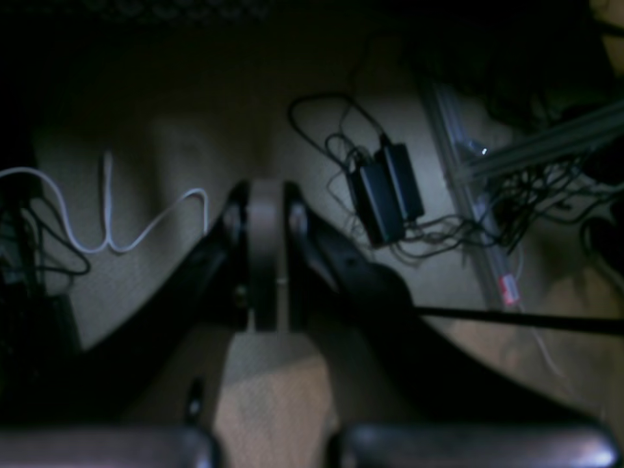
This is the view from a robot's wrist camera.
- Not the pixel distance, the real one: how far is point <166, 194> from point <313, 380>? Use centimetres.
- 53.4 cm
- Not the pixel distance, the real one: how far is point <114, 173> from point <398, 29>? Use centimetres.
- 88.8 cm
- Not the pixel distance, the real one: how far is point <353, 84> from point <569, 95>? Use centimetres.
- 82.7 cm
